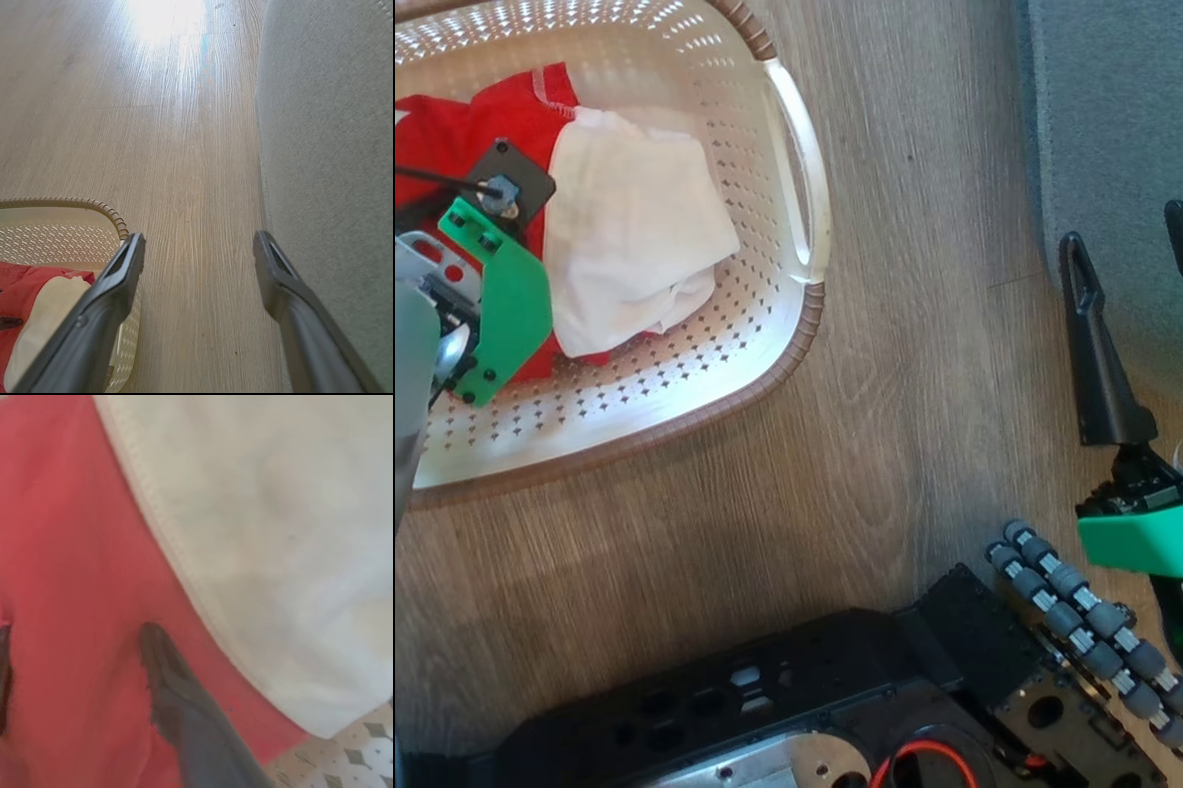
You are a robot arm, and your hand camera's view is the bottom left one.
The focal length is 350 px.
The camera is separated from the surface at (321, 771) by 15.9 cm.
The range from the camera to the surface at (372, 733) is 15.5 cm.
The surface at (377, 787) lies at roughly 14.6 cm from the camera.
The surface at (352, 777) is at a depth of 15.2 cm.
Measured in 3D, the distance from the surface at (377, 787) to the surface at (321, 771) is 2.0 cm.
